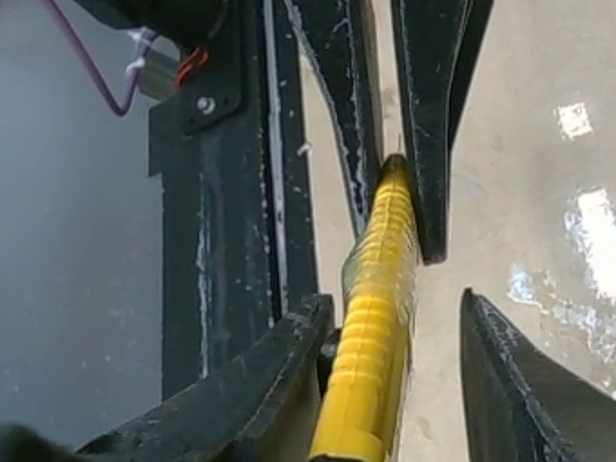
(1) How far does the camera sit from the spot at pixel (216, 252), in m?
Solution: 0.544 meters
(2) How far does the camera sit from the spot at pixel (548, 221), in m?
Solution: 0.373 meters
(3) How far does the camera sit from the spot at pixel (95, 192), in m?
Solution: 0.678 meters
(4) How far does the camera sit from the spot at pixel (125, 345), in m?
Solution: 0.593 meters
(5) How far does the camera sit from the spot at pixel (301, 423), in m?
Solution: 0.103 meters
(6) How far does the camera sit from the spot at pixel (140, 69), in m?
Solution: 0.664 meters
